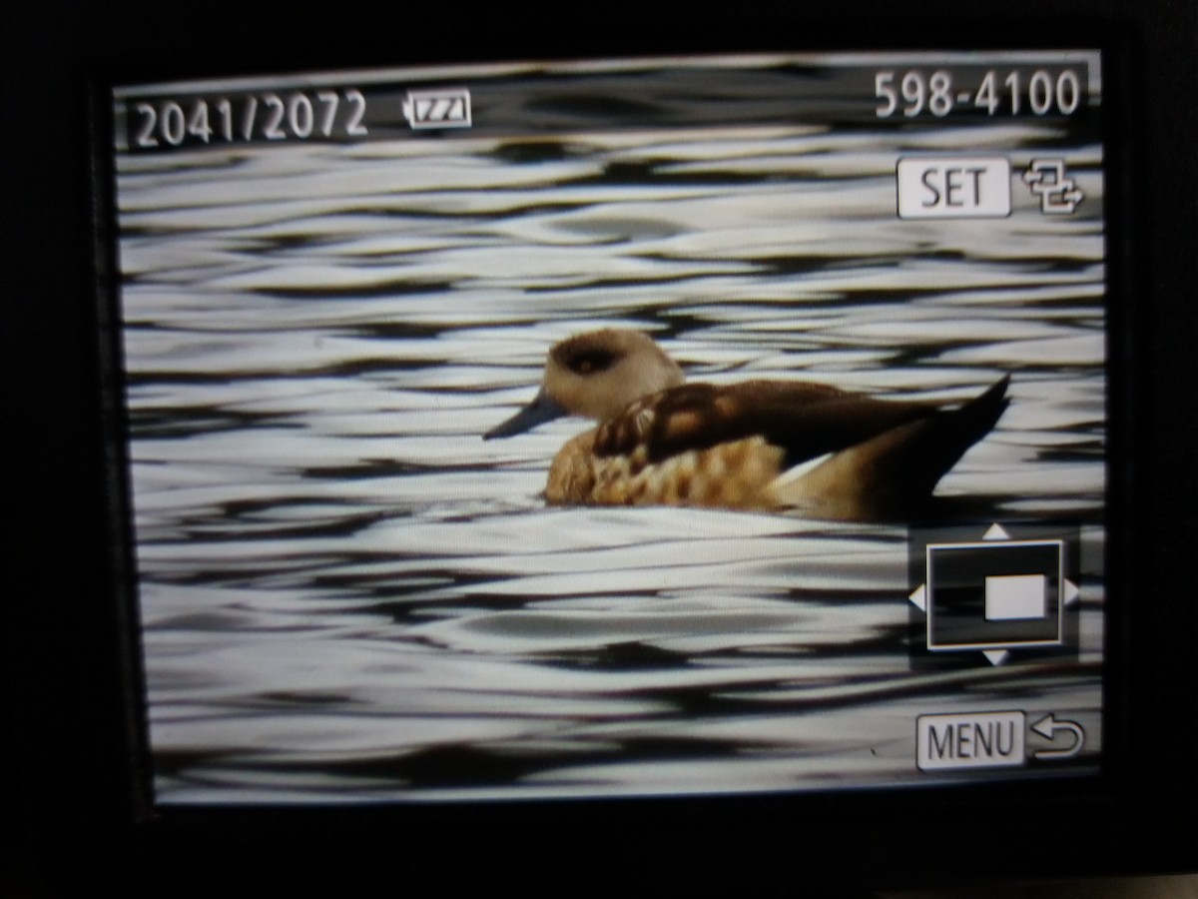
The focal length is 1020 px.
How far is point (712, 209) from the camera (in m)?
0.063
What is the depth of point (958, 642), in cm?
6.5
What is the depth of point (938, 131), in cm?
6.3
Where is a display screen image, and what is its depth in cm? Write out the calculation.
Location: (615, 424)
Opposite edges: (126, 445), (1103, 409)
Apparent size = sqrt((1103 - 126)^2 + (445 - 409)^2) = 978 px
Actual size: about 6.1 cm
Depth = focal length * actual size / apparent size = 1020 * 6.1 / 978 = 6.4 cm
